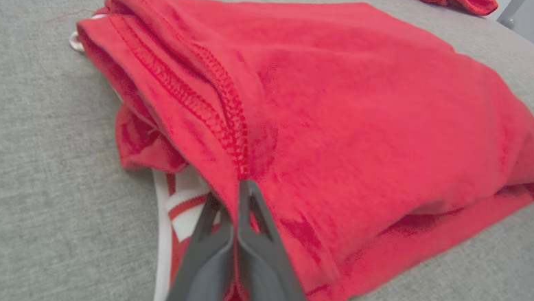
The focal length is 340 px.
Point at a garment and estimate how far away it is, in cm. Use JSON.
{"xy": [354, 88], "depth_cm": 14.3}
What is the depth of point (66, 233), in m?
0.11
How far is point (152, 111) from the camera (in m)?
0.11
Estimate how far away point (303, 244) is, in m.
0.10
